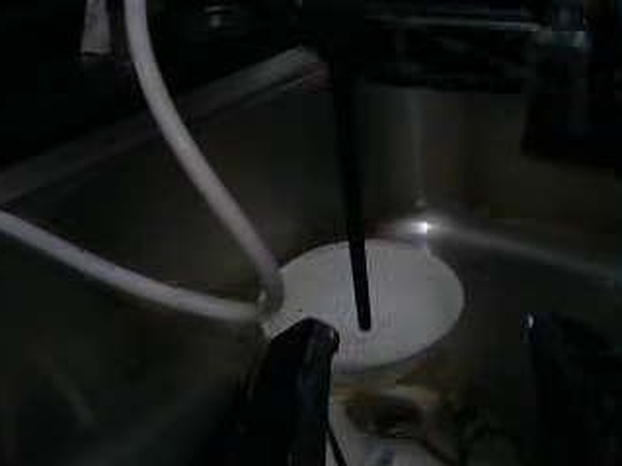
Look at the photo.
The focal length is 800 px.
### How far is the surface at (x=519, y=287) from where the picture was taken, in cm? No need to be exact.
62 cm

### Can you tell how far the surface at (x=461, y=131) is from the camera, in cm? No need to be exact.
64 cm

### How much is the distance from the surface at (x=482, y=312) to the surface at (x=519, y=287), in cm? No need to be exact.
4 cm

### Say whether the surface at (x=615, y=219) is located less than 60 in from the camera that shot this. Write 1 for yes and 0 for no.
1

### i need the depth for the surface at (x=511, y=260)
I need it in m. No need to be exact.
0.64 m

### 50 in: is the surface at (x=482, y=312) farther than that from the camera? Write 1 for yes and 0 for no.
0

